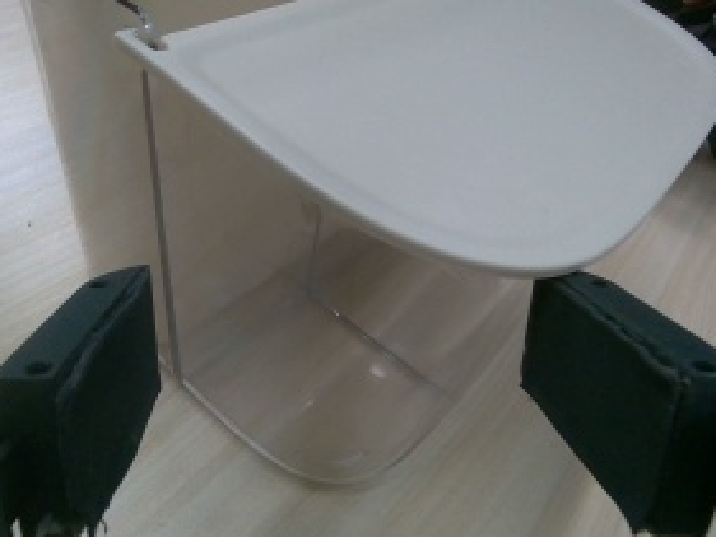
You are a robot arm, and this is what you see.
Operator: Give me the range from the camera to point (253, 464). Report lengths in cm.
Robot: Point (253, 464) sits about 18 centimeters away.
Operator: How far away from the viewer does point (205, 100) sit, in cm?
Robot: Estimated at 8 centimeters.
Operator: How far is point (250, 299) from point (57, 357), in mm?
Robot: Looks like 156 millimeters.
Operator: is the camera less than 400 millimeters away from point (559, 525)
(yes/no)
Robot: yes
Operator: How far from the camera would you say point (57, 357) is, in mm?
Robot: Estimated at 66 millimeters.
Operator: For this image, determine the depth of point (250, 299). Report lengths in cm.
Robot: Depth: 22 centimeters.
